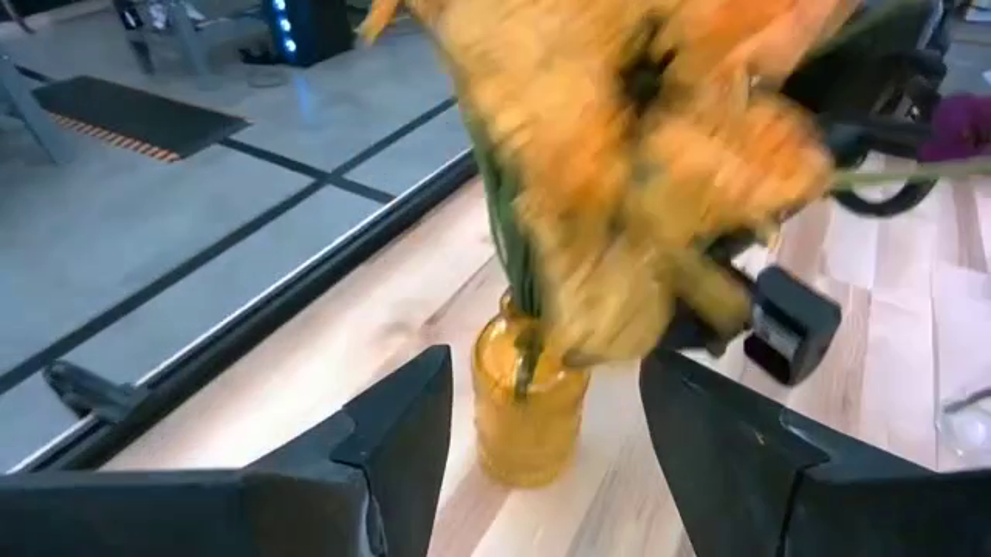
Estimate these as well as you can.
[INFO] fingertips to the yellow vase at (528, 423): 6.2 inches
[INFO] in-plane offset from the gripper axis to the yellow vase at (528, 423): 0.2 inches right, then 3.9 inches down
